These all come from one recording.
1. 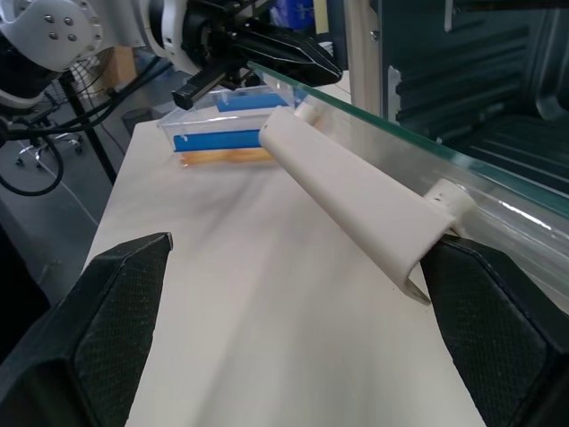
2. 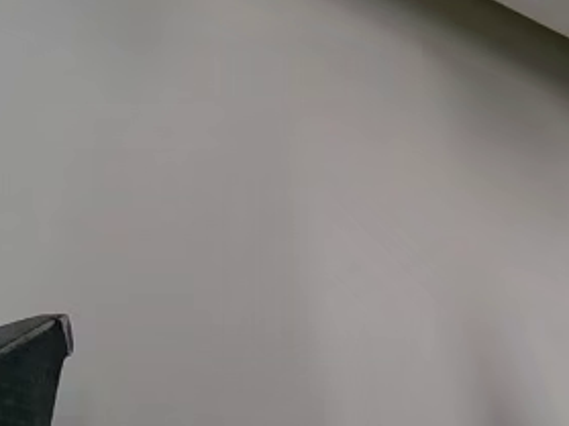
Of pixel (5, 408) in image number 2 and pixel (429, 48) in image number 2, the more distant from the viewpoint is pixel (429, 48) in image number 2.
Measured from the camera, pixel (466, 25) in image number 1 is 28.5 cm away.
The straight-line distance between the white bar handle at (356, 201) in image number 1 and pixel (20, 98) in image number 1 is 28.7 cm.
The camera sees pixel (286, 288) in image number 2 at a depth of 17.7 cm.
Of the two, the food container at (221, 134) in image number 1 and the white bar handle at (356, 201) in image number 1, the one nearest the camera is the white bar handle.
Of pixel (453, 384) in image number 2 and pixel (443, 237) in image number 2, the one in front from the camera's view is pixel (453, 384) in image number 2.
